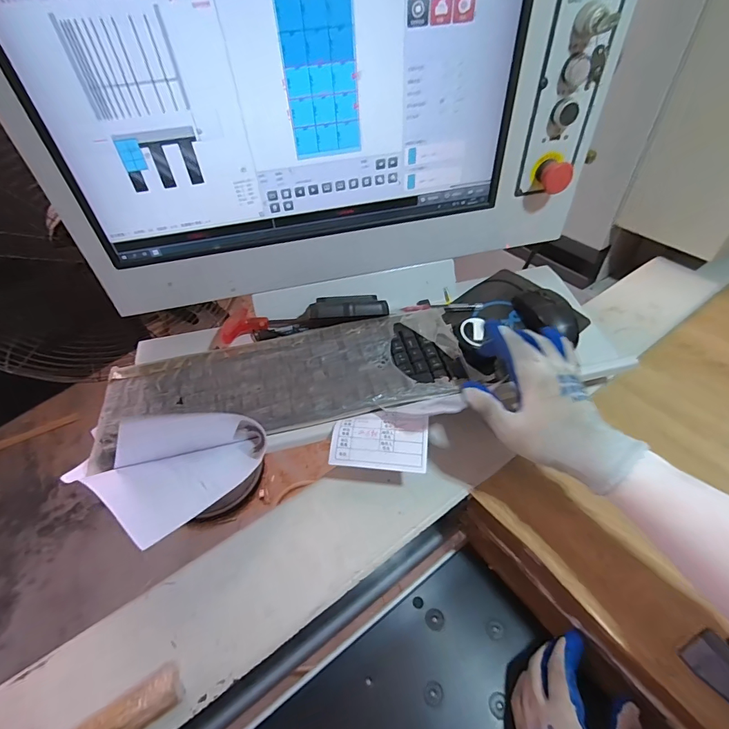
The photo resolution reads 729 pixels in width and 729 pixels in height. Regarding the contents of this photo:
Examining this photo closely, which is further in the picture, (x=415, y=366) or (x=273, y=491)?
(x=273, y=491)

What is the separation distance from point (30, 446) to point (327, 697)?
181.7cm

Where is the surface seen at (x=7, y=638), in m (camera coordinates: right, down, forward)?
(-1.157, 0.887, 1.323)

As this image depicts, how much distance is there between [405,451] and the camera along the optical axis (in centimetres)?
44.3

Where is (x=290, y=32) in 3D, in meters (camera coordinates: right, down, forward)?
(-0.069, -0.310, 0.381)

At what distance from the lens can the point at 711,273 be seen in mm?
731

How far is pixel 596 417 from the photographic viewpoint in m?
0.376

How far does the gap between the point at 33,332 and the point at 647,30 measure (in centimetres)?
131.7

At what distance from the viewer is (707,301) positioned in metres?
0.685

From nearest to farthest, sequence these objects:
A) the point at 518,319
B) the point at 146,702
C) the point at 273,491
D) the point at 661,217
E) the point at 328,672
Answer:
the point at 146,702
the point at 328,672
the point at 518,319
the point at 661,217
the point at 273,491

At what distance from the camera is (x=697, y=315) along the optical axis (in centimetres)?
66.4

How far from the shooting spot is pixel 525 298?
573 millimetres

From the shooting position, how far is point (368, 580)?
1.693ft

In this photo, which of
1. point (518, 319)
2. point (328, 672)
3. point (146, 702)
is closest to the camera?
point (146, 702)

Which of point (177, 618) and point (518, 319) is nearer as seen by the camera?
point (177, 618)

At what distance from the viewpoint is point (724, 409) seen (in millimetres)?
535

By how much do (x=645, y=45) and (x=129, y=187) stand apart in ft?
2.595

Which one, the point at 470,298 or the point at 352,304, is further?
the point at 470,298

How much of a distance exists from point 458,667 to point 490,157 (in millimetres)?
601

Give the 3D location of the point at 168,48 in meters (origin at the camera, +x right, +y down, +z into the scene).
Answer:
(-0.177, -0.285, 0.369)

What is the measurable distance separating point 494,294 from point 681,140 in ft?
1.313

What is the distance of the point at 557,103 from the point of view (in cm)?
47.7

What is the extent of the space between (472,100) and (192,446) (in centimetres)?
49.5
